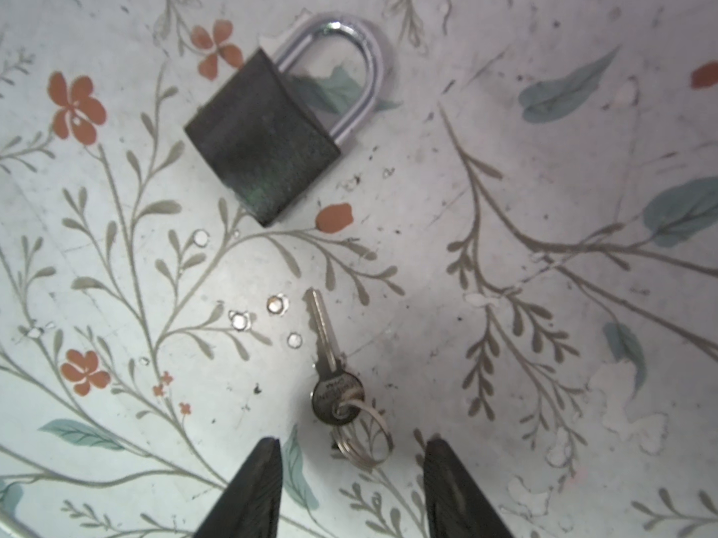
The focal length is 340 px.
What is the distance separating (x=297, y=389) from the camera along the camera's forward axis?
0.105 meters

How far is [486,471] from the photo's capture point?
0.345 ft

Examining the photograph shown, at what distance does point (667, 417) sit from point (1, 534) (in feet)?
0.748

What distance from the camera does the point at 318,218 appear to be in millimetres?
97

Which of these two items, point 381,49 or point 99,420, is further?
point 99,420

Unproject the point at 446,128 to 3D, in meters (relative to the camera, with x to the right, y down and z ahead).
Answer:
(0.024, -0.036, 0.091)

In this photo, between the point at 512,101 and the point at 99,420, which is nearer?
the point at 512,101

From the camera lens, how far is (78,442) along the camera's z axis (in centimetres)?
11.4

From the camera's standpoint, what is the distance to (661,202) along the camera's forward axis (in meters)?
0.091

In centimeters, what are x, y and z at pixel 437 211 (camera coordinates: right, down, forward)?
(2.2, -1.5, 9.5)

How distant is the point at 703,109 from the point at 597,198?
31 millimetres

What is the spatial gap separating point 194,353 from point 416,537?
0.092 metres

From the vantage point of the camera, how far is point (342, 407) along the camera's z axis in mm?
104

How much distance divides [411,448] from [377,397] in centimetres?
1.9

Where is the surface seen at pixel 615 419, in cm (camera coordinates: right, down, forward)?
(7.5, 4.1, 10.0)

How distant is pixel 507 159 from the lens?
9.1cm

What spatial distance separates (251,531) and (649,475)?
0.114 m

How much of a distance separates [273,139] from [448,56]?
1.98 inches

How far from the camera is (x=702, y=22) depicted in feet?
0.275

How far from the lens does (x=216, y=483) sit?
4.42 inches
